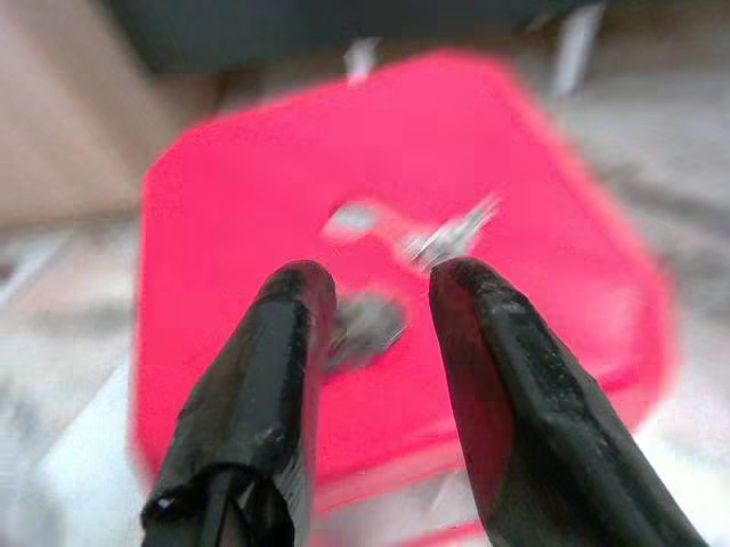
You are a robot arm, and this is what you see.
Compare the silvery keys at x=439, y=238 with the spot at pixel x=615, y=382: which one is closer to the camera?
The spot at pixel x=615, y=382 is closest.
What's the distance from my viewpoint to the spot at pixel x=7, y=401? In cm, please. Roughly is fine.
I'd estimate 76 cm.
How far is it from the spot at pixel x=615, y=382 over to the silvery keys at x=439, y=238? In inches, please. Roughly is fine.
About 4 in.
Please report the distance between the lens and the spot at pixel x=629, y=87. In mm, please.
That's 896 mm.
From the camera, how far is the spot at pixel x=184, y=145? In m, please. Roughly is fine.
0.33 m from the camera.
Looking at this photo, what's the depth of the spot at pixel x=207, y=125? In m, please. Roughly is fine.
Around 0.33 m.
